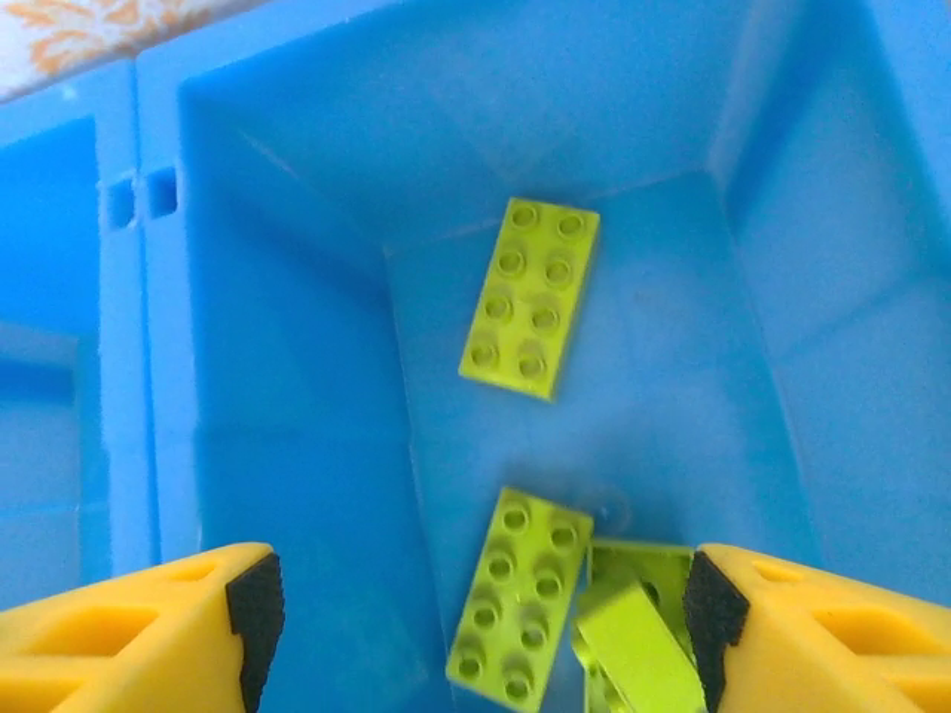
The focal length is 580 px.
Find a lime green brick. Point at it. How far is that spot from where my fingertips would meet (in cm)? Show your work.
Where the fingertips would meet: pixel (483, 570), depth ≈ 9.3 cm
Lime green brick: pixel (523, 320), depth ≈ 19.0 cm
Ahead = object depth - fingertip depth = 19.0 - 9.3 = 9.7 cm
Right of the fingertips ≈ 1.3 cm
Down from the fingertips ≈ -4.5 cm
Straight-line distance = √(ahead² + right² + down²) = √(9.7² + 1.3² + (-4.5)²) = 10.8 cm
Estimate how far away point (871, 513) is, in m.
0.136
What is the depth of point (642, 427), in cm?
19.4
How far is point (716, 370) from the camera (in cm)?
19.2
